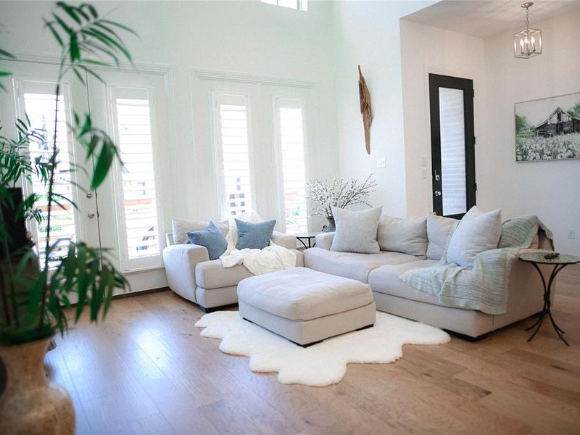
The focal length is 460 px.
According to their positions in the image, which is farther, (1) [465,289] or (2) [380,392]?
(1) [465,289]

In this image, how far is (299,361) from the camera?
9.40ft

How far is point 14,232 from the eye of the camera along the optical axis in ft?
8.10

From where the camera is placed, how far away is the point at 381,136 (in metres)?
5.51

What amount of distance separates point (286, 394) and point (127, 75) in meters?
3.74

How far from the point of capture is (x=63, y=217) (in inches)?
177

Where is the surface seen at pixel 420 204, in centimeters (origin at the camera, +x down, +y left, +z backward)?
(-15, -154, -535)

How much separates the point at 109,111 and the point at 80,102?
268mm

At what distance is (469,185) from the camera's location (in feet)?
19.3

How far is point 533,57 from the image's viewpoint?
5499mm

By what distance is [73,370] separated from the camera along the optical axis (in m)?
2.98

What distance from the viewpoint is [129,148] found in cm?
481

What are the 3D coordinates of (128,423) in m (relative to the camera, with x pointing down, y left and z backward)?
(1.01, 0.79, -2.27)

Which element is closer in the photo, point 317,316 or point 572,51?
point 317,316

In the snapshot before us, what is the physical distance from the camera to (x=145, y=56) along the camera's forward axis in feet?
16.0

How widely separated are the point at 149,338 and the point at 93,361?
479 mm

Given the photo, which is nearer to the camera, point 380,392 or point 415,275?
point 380,392

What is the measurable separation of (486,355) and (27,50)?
4.63 metres

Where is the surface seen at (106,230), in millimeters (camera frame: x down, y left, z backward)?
(137, 1874, -4739)

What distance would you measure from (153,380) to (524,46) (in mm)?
4593

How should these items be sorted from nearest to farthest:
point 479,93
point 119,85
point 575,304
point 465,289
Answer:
point 465,289 < point 575,304 < point 119,85 < point 479,93

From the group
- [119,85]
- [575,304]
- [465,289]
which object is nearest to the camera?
[465,289]

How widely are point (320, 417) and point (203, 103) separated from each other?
393cm
